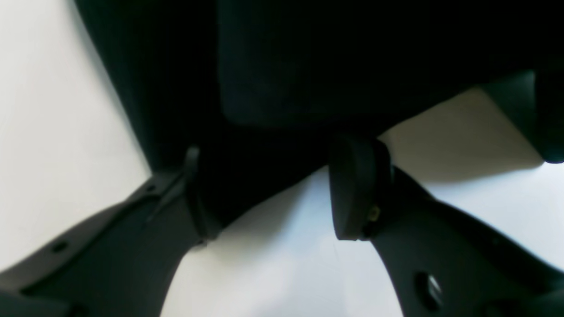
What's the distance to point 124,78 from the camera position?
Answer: 116 millimetres.
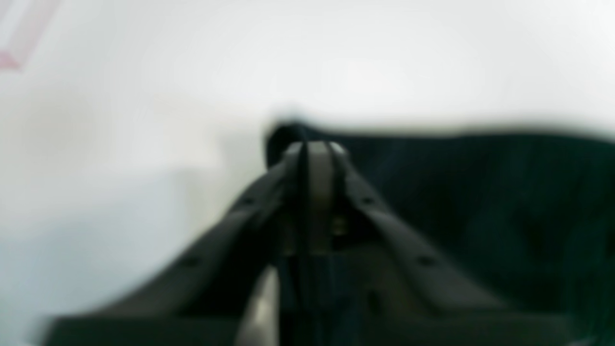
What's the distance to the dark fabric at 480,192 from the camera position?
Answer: 168 millimetres.
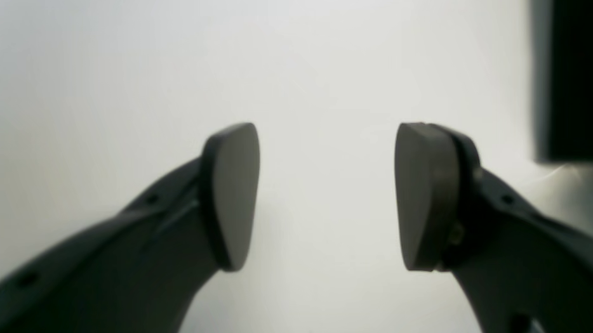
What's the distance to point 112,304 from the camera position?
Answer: 65 millimetres.
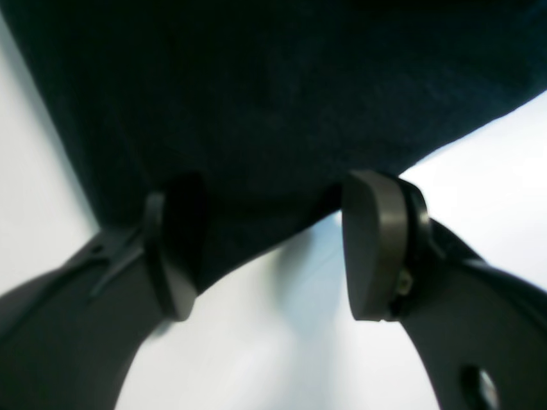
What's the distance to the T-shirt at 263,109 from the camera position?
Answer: 117 millimetres.
